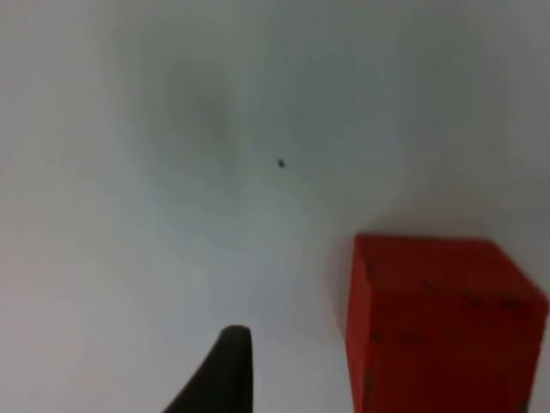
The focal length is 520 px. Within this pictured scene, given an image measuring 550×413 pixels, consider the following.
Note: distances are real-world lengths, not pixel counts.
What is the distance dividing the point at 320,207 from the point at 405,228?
0.03 meters

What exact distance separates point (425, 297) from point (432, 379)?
1.00 inches

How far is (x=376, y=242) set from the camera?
0.19 m

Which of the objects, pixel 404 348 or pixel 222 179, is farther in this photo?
pixel 222 179

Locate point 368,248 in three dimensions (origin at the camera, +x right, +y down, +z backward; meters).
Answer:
(0.034, 0.009, -0.186)

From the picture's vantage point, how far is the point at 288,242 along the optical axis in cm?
19.8

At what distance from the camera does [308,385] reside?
218mm

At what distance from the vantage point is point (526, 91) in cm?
17.4

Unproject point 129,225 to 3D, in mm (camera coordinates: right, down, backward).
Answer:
(-55, 2, -200)

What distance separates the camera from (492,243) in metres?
0.19

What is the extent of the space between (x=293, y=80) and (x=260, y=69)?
0.038ft

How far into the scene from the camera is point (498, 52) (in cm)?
17.2

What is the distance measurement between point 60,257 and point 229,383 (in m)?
0.14

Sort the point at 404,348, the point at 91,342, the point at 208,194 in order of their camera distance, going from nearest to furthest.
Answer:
1. the point at 404,348
2. the point at 208,194
3. the point at 91,342

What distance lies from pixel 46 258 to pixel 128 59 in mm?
84

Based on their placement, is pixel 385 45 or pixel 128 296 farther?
pixel 128 296

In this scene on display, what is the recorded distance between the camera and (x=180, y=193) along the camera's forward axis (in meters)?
0.20

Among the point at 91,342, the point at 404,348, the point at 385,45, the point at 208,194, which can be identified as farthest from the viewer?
the point at 91,342

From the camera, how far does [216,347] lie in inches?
4.11

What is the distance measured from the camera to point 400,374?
0.15m

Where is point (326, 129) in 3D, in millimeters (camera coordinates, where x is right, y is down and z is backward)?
(18, -32, -182)

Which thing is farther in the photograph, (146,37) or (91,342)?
(91,342)

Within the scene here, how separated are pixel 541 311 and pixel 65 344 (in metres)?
0.18
